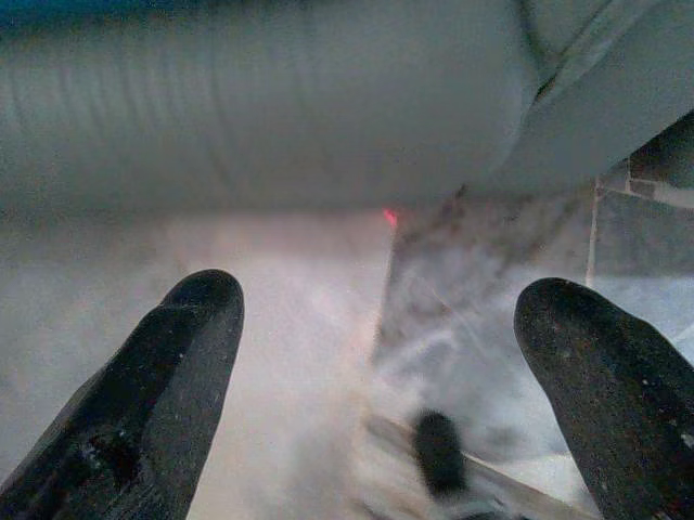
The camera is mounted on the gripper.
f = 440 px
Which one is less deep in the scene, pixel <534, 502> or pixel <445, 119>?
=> pixel <445, 119>
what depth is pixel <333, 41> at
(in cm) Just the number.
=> 32.3
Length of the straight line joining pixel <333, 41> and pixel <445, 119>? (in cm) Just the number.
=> 10.4
